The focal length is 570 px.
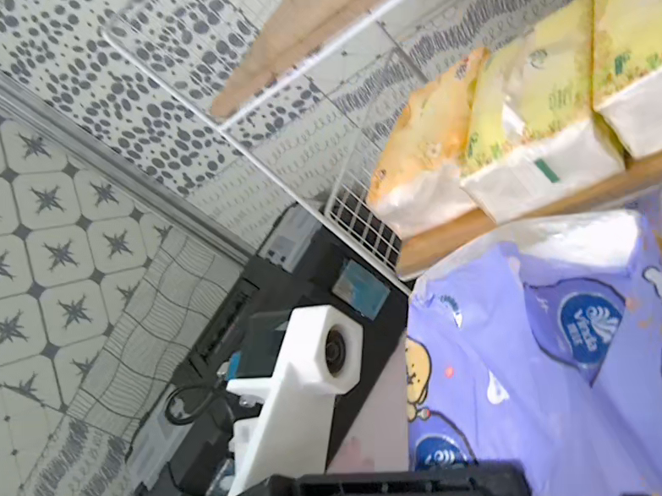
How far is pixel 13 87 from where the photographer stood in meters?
0.925

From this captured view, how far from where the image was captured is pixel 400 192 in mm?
393

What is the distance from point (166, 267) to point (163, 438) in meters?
0.335

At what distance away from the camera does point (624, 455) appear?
6.07 inches

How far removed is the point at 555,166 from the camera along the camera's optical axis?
29.6 cm

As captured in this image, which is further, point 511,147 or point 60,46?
point 60,46

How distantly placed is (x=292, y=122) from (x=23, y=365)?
0.459 m

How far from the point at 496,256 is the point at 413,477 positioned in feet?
0.256

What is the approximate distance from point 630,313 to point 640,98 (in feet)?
0.439

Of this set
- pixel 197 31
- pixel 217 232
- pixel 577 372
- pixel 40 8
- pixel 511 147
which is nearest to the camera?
pixel 577 372

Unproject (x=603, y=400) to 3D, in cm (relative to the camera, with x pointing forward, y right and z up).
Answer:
(16.2, 8.3, -4.3)

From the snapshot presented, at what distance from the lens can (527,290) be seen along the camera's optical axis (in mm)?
187

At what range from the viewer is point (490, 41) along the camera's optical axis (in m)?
0.625

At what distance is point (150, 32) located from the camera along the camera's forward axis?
77.8 cm

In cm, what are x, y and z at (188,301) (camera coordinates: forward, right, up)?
(103.1, -22.4, -7.9)

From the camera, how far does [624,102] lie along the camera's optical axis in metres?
0.257

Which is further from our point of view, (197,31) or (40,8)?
(40,8)

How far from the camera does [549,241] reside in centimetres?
19.7

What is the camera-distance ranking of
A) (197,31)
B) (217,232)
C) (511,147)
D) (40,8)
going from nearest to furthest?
(511,147) < (197,31) < (40,8) < (217,232)

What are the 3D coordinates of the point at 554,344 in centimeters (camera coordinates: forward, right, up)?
(17.4, 7.2, -2.9)

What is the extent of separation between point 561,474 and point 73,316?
862 millimetres

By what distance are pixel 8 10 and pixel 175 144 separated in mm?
253

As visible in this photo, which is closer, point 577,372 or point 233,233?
point 577,372
